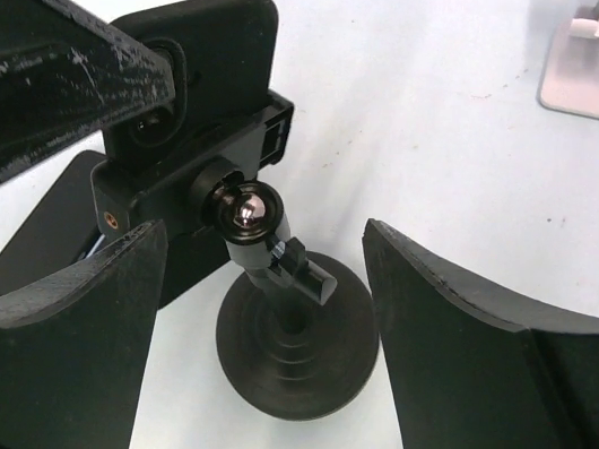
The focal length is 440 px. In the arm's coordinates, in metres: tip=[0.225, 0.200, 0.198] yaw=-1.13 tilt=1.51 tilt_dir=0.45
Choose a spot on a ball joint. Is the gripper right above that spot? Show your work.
Ball joint: pixel (246, 208)
Going straight down, the gripper lands at: (280, 265)
Gap right in the picture ≈ -0.008 m
Gap up in the picture ≈ 0.015 m
Picture right, in the arm's axes = (cos(yaw), sin(yaw)) = (cos(-1.13), sin(-1.13)) = (0.427, -0.904)
Picture up, in the arm's axes = (-sin(yaw), cos(yaw)) = (0.904, 0.427)
Move = gap right × picture right + gap up × picture up = -0.008 × (0.427, -0.904) + 0.015 × (0.904, 0.427) = (0.010, 0.014) m
Goal = tip + move = (0.225, 0.200) + (0.010, 0.014) = (0.235, 0.214) m
Distance to move = √(0.010² + 0.014²) = 0.017 m
Lined up (within 0.02 m)? 0.017 < 0.02, so yes
